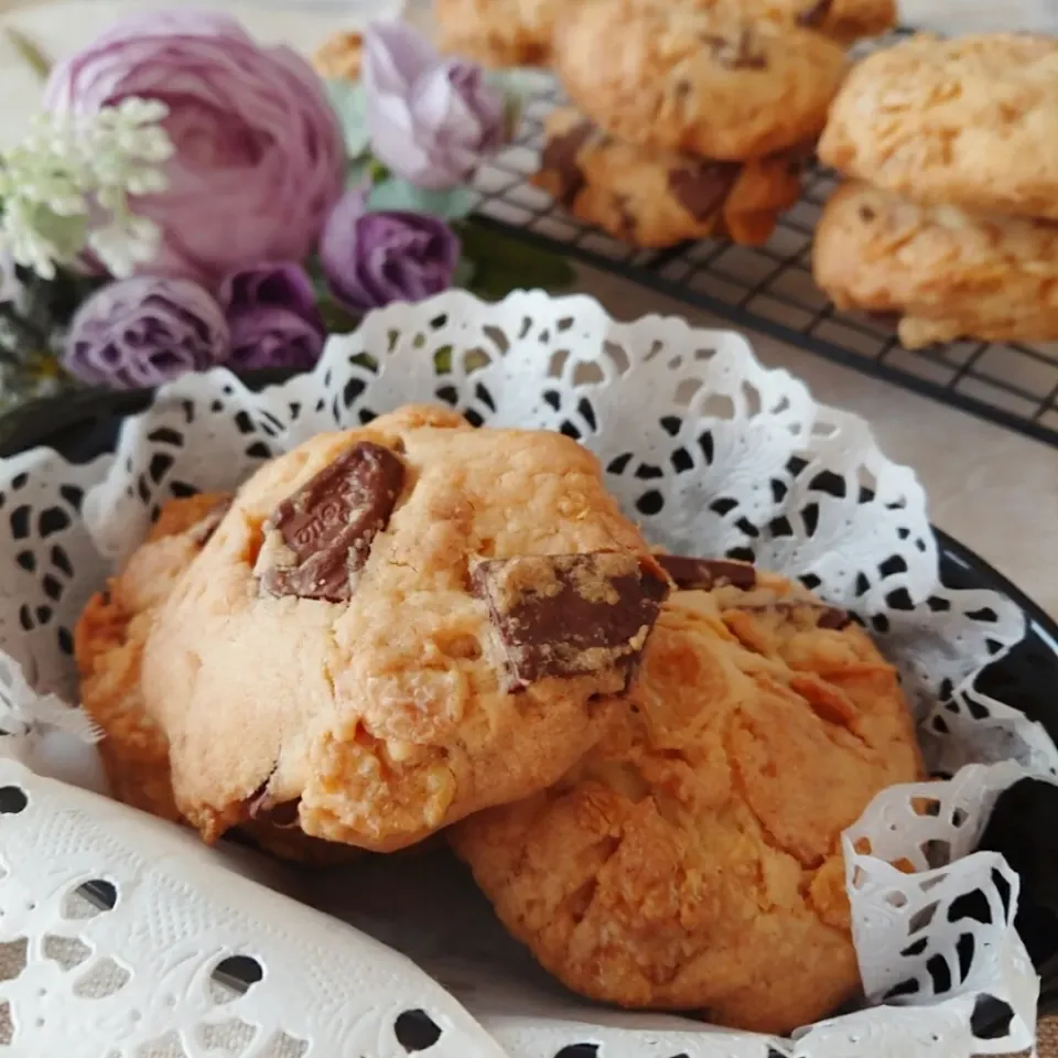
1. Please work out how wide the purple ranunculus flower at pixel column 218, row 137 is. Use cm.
6.3 cm
